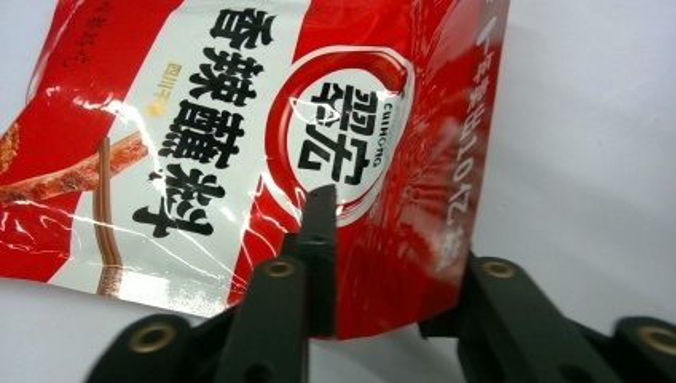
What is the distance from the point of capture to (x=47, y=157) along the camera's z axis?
0.12m

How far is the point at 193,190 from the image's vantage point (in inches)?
4.91

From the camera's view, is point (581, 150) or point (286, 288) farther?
point (581, 150)

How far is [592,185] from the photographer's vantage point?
120mm

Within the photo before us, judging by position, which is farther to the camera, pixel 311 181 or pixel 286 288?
pixel 311 181

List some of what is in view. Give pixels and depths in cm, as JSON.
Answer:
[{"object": "bag", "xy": [239, 120], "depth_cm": 13.7}]

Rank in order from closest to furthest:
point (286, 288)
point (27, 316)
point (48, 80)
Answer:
point (286, 288) < point (27, 316) < point (48, 80)

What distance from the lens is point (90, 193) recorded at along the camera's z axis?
0.397ft

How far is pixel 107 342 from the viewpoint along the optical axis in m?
0.11

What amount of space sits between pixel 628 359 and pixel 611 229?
75 mm

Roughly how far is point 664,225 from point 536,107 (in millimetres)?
57

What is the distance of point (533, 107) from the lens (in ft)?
0.44

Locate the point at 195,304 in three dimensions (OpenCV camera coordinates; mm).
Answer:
(-45, 36, 110)

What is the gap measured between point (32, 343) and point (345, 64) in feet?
0.49

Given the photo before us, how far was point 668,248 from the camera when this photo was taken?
0.358 feet

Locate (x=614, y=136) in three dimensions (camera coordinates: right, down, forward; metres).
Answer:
(0.103, -0.020, 0.127)

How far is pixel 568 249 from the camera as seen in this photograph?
0.11 metres

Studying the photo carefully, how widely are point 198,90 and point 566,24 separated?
16.2 cm
